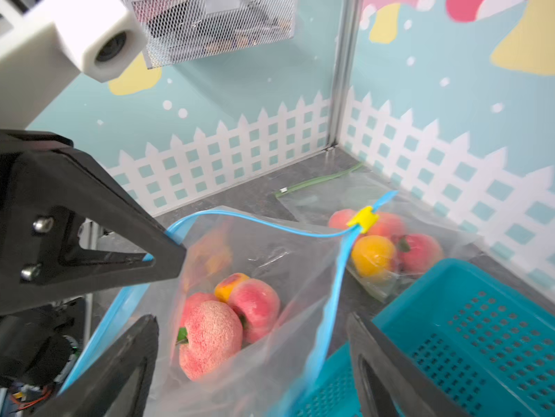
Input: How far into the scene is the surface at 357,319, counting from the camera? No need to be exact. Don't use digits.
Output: Four inches.
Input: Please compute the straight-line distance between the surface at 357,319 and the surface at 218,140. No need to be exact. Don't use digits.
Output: Twenty-three inches.
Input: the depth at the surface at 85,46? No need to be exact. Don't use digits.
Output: Three inches.
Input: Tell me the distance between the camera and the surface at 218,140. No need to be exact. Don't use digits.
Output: Twenty-four inches.
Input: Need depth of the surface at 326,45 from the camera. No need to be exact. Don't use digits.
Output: Twenty-four inches.
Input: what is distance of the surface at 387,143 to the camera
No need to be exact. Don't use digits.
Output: Twenty-five inches.
